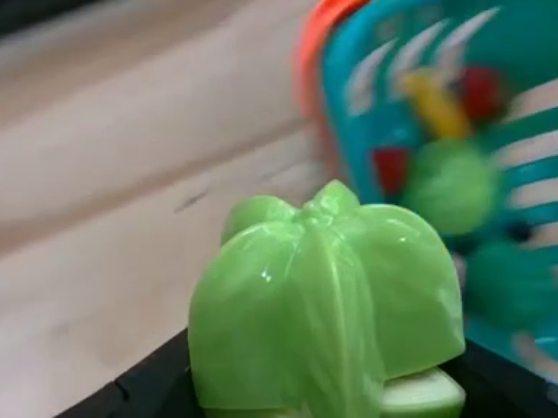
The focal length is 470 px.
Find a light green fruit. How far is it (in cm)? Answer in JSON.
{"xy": [328, 313], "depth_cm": 7.4}
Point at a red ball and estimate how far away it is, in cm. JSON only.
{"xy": [484, 93], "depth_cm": 25.3}
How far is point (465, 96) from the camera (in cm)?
25.9
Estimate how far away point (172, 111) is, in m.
0.249
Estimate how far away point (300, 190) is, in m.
0.263
